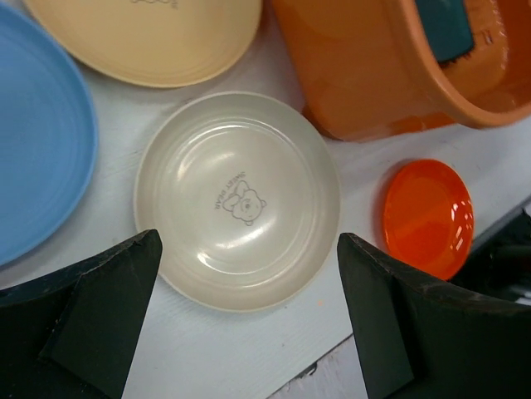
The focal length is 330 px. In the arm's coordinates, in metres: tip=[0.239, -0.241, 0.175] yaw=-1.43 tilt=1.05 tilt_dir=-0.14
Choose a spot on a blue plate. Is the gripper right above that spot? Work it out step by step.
Blue plate: at (48, 125)
Going straight down, the gripper lands at: (181, 237)
Offset right in the picture: about -0.107 m
Offset up in the picture: about 0.087 m
Picture right, in the arm's axes = (cos(yaw), sin(yaw)) = (cos(-1.43), sin(-1.43)) = (0.140, -0.990)
Picture up, in the arm's axes = (-sin(yaw), cos(yaw)) = (0.990, 0.140)
Move = offset right * picture right + offset up * picture up = -0.107 * (0.140, -0.990) + 0.087 * (0.990, 0.140) = (0.071, 0.118) m
Target = tip + move = (0.239, -0.241) + (0.071, 0.118) = (0.310, -0.123) m
Distance to move = sqrt(0.071^2 + 0.118^2) = 0.138 m
Lined up (within 0.02 m)? 0.138 >= 0.02, so no
